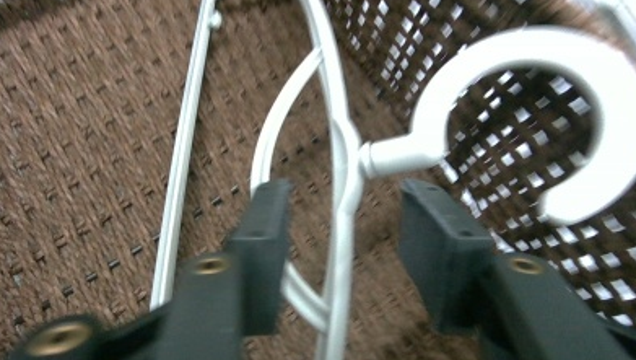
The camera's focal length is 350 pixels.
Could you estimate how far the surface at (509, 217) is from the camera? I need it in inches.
7.3 inches
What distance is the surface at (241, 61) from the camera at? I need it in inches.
9.0 inches
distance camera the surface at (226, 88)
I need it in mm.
220 millimeters
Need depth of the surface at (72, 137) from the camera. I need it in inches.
7.9 inches
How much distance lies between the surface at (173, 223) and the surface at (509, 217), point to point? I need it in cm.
18.0 centimeters
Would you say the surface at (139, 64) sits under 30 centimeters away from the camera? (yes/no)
Yes
